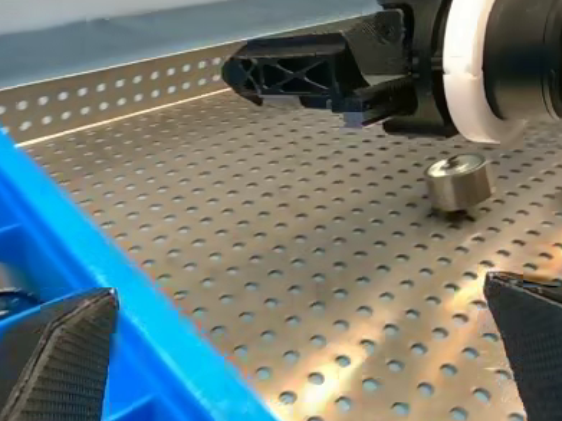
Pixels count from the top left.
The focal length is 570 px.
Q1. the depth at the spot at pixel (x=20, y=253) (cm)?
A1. Approx. 22.0 centimetres

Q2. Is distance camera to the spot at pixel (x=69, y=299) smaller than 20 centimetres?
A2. Yes

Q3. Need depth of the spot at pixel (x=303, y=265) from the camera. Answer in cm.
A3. Approx. 29.2 centimetres

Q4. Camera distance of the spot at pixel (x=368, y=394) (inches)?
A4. Approx. 8.9 inches

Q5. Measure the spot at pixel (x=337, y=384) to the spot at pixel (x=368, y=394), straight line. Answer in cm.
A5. Approx. 1.3 centimetres

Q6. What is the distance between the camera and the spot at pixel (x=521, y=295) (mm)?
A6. Approx. 96 millimetres

